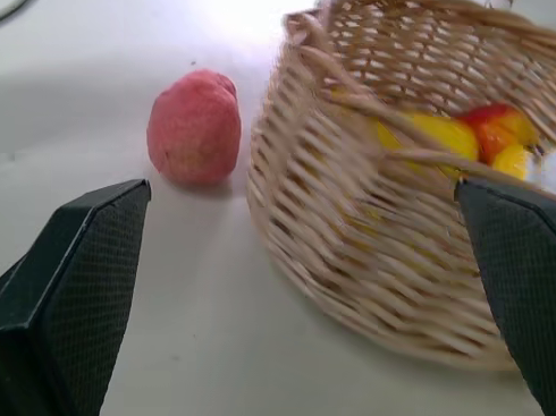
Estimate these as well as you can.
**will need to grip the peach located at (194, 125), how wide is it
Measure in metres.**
0.052 m

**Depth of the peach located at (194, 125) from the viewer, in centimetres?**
24.1 cm

